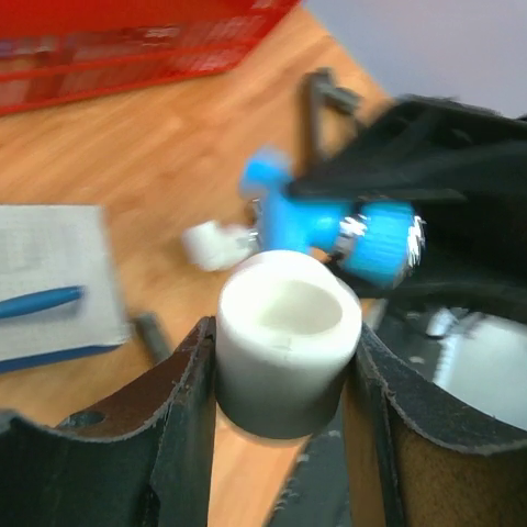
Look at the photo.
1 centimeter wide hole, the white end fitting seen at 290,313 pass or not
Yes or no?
no
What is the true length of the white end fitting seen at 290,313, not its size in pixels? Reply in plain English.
Tip to tip, the white end fitting seen at 290,313 measures about 4.6 centimeters.
